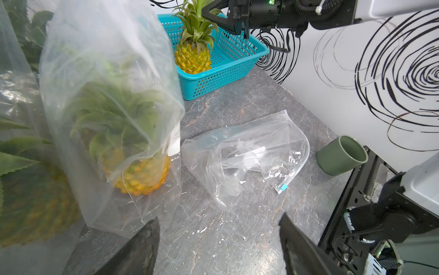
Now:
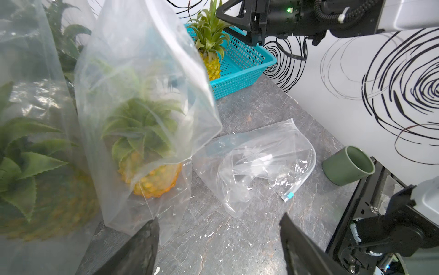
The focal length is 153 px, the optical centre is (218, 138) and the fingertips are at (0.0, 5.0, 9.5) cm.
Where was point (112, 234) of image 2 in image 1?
[100, 234]
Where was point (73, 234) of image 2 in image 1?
[56, 236]
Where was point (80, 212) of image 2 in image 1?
[62, 214]
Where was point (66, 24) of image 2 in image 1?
[37, 11]
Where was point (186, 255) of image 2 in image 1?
[178, 251]
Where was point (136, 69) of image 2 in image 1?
[109, 59]
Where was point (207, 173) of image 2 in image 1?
[198, 168]
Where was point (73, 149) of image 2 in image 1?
[46, 147]
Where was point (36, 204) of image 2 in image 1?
[4, 207]
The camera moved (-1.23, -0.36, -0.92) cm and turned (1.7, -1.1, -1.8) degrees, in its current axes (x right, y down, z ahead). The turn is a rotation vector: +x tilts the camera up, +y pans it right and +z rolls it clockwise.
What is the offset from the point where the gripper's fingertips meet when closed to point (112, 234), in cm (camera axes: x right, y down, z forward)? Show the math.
Same point in image 1: (100, 234)
Lens distortion: small, but non-square pixels can throw off triangulation
Depth by eye ≈ 25.1 cm
Right of the camera ≈ -17.4 cm
Down from the camera ≈ 14.6 cm
Offset = (right, down, depth) − fingertips = (-17.4, 14.6, 25.1) − (0.0, 5.0, 9.5) = (-17.4, 9.6, 15.6) cm
Would the fingertips close on that exact spot? no
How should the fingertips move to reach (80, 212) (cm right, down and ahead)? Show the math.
Same point in image 1: (62, 214)
Lens distortion: small
Without the rotation = (62, 214) rotated by (-1.7, 1.1, 1.8) degrees = (63, 213)
Parallax in x = 63 − 80 = -17 px
Pixels from centre = 63 − 218 = -155 px
Depth = (focal length × move right − pixels from centre × move ahead) / parallax = (153 × (-1.23) − (-155) × (-0.92)) / (-17) = (-188.19 − 142.6) / (-17) = -330.79 / (-17) = 19.5 cm
Right of the camera ≈ -17.6 cm
Down from the camera ≈ 8.8 cm
Offset = (right, down, depth) − fingertips = (-17.6, 8.8, 19.5) − (0.0, 5.0, 9.5) = (-17.6, 3.8, 10.0) cm
Would the fingertips close on that exact spot? no
